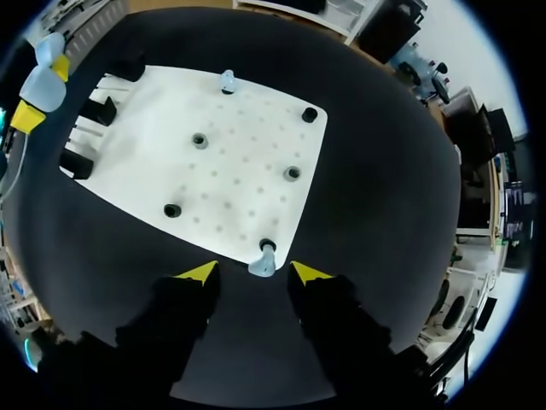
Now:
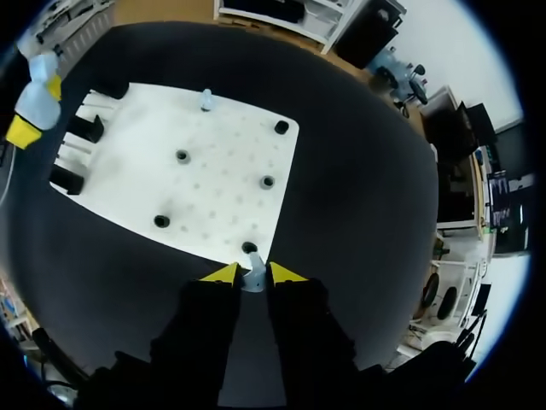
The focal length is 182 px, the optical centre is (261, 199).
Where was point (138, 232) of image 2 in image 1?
[147, 221]
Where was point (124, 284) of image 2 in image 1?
[129, 275]
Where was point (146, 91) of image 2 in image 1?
[163, 74]
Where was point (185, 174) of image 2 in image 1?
[201, 160]
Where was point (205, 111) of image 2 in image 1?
[226, 93]
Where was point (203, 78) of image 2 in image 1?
[224, 62]
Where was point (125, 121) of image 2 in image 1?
[139, 104]
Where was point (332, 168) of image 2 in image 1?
[360, 163]
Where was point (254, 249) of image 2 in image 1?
[272, 247]
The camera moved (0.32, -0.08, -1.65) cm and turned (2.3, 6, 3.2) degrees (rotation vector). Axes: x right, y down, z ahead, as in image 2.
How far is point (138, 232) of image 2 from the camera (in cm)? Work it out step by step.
Match in image 1: (147, 221)
Lens distortion: too large to triangulate
Depth by eye ≈ 14.0 cm
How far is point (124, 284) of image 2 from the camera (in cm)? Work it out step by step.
Match in image 1: (129, 275)
Lens distortion: too large to triangulate
Depth by eye ≈ 13.3 cm
